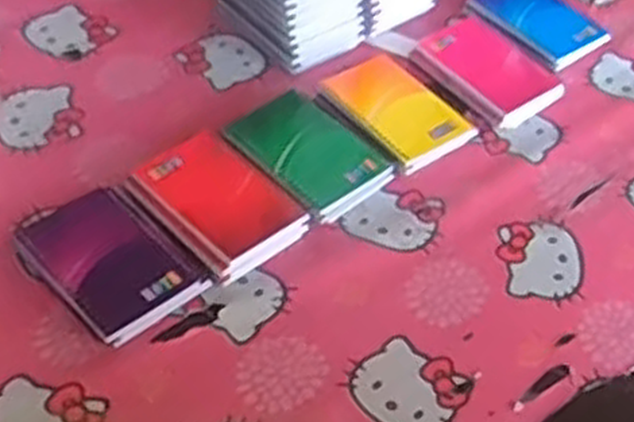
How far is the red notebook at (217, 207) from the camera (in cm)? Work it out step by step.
Edge pixels: (167, 149), (273, 257)
True size ≈ 12.4 cm
Size in the image = sqrt((273 - 167)^2 + (257 - 149)^2) = 151 px
Focal length ≈ 930 px
Depth = focal length * true size / size in the image = 930 * 12.4 / 151 = 76.4 cm
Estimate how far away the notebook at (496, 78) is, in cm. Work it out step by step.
Edge pixels: (436, 31), (541, 111)
True size ≈ 13.1 cm
Size in the image = sqrt((541 - 436)^2 + (111 - 31)^2) = 132 px
Depth = focal length * true size / size in the image = 930 * 13.1 / 132 = 92.3 cm
